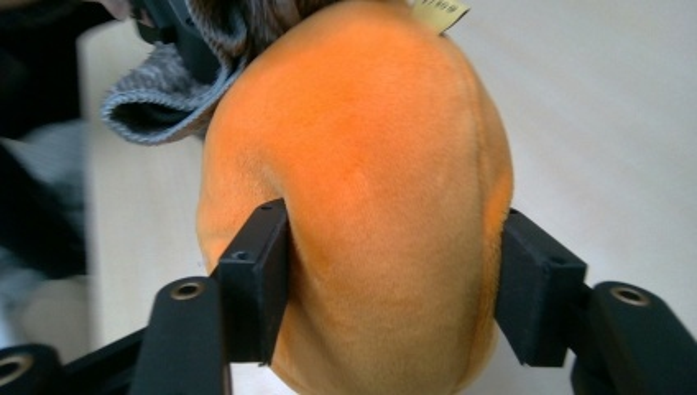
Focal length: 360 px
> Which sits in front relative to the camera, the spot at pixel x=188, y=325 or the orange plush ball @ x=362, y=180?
the spot at pixel x=188, y=325
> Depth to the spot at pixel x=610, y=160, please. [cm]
~20.2 centimeters
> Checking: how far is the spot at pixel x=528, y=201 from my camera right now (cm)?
~19.4 centimeters
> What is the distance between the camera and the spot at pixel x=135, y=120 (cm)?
~11.8 centimeters
